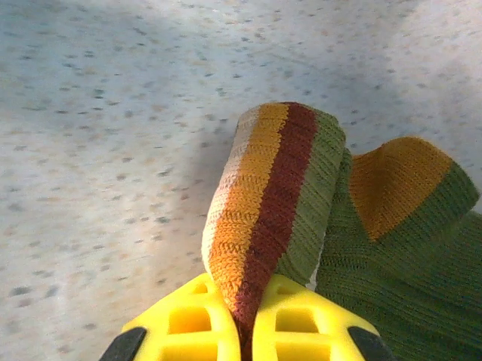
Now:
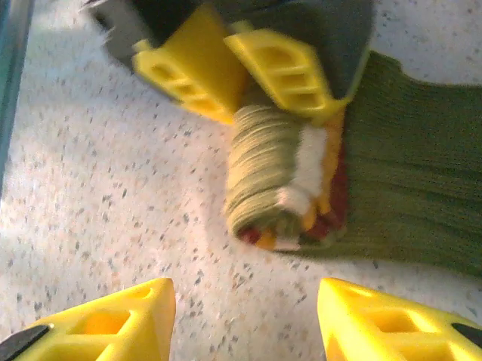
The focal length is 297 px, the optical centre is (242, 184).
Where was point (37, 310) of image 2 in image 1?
out of view
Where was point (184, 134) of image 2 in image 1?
[158, 220]
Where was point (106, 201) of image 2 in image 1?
[19, 296]
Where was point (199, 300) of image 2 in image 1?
out of view
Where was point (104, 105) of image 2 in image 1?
[46, 131]
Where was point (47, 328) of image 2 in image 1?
on the gripper
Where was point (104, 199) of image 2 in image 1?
[17, 292]
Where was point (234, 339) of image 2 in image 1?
out of view
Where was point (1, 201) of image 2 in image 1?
out of view
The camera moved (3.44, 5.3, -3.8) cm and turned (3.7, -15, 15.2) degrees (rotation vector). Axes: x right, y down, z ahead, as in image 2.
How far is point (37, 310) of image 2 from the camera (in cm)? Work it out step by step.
Same point in image 1: out of view, so can't triangulate
Estimated depth ≈ 13.6 cm
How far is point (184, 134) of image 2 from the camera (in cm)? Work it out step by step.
Same point in image 1: (158, 220)
Lens distortion: small
With the camera's turn undone = (158, 220) rotated by (-3.7, 15, -15.2) degrees = (251, 248)
Parallax in y = 248 - 134 = 114 px
Pixels from centre = 248 - 184 = 64 px
Depth = (focal length × move down - pixels from centre × move ahead) / parallax = (297 × 5.3 - 64 × (-3.8)) / 114 = (1574.1 - (-243.2)) / 114 = 1817.3 / 114 = 15.9 cm
